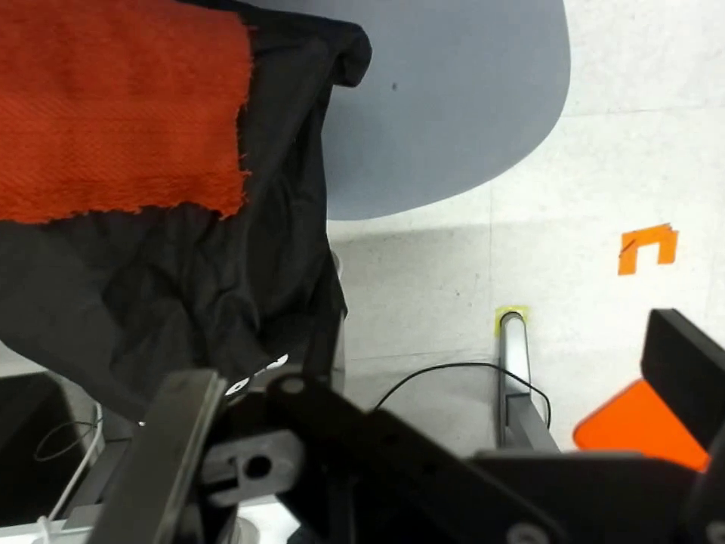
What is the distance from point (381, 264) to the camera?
1.384 meters

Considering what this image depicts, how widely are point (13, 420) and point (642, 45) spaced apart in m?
1.666

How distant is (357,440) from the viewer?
0.307 ft

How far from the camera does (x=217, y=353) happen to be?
43.7 cm

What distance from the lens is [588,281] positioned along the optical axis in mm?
1410

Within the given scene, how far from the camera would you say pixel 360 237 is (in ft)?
4.458

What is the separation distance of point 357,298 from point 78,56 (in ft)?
3.635

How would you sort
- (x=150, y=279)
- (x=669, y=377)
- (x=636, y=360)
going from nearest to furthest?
(x=669, y=377)
(x=150, y=279)
(x=636, y=360)

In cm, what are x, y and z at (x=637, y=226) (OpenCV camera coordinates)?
(69.8, -11.6, 136.3)

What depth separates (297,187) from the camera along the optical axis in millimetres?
461

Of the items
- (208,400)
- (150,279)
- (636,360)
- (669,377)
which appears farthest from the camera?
(636,360)

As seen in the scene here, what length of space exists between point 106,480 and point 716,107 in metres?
1.650

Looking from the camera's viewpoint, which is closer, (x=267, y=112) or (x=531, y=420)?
(x=267, y=112)

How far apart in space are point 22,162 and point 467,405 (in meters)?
1.367

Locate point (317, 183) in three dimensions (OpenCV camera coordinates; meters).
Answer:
(-0.038, -0.075, 0.473)

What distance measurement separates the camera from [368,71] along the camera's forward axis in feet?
2.447

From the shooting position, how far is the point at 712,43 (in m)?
1.219

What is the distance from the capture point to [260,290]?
1.429 ft

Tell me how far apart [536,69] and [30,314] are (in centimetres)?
66.4

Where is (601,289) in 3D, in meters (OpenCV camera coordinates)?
(0.629, 0.047, 1.419)

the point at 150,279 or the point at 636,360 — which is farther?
the point at 636,360

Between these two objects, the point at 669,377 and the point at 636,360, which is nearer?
the point at 669,377

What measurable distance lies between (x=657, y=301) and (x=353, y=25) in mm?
1298
